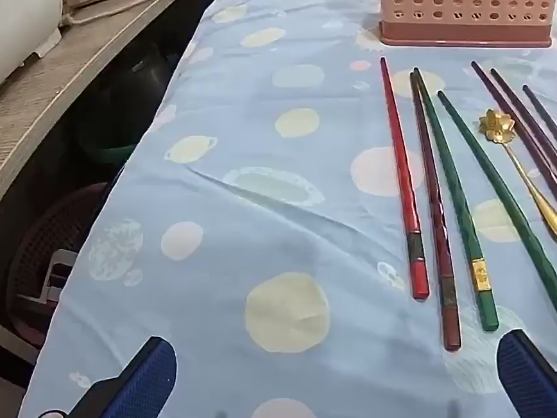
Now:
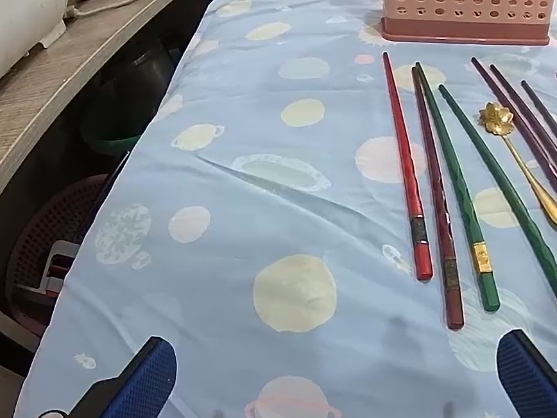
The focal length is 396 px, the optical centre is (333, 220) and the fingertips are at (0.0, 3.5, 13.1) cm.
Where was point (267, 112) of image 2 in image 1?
[260, 122]
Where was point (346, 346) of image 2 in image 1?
[338, 367]
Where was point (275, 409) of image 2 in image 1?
out of view
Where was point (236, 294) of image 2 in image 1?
[227, 313]
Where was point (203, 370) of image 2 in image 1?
[194, 390]
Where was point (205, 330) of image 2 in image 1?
[195, 351]
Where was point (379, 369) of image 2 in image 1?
[372, 392]
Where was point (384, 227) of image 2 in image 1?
[379, 243]
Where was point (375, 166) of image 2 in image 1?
[371, 178]
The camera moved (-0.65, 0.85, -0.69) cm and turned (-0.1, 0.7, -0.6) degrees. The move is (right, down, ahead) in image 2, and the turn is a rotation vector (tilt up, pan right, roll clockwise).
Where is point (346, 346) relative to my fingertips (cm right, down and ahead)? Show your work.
In image 1: (338, 367)
Lens distortion: too large to triangulate
Depth by eye ≈ 18.7 cm
Right of the camera ≈ 0.6 cm
Down from the camera ≈ 6.2 cm
Offset = (right, down, depth) - fingertips = (0.6, 6.2, 18.7) - (0.0, 3.5, 13.1) = (0.6, 2.7, 5.6) cm
Between the fingers? no
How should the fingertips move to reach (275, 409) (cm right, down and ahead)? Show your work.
In image 1: out of view, so can't triangulate
Depth by eye ≈ 17.0 cm
Right of the camera ≈ -2.7 cm
Down from the camera ≈ 8.9 cm
Offset = (right, down, depth) - fingertips = (-2.7, 8.9, 17.0) - (0.0, 3.5, 13.1) = (-2.7, 5.4, 3.9) cm
Between the fingers? no
